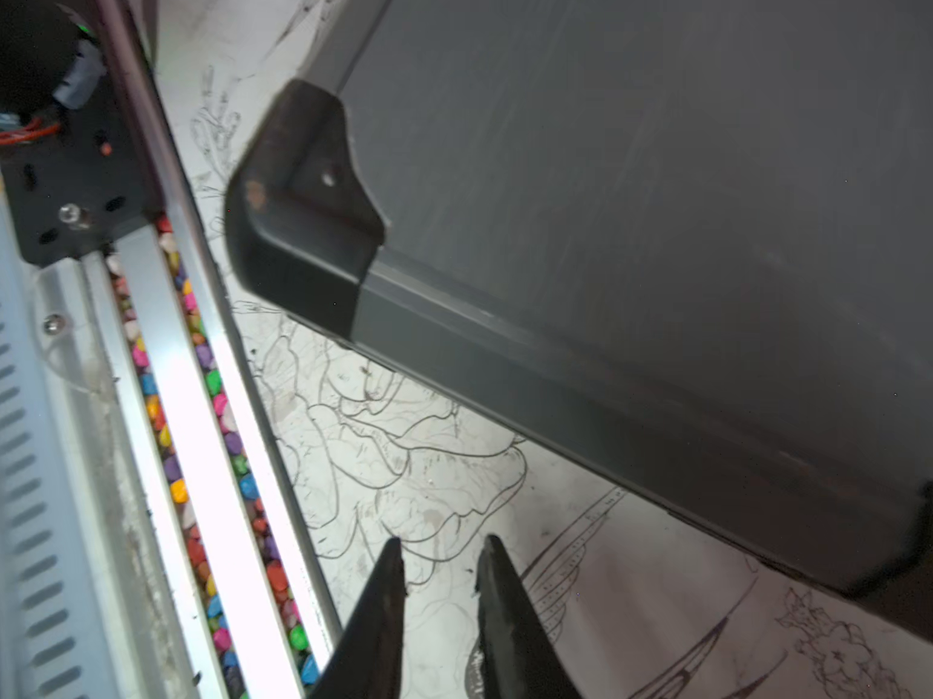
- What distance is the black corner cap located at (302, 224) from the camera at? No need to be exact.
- 10 cm
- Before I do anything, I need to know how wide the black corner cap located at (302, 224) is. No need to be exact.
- 4 cm
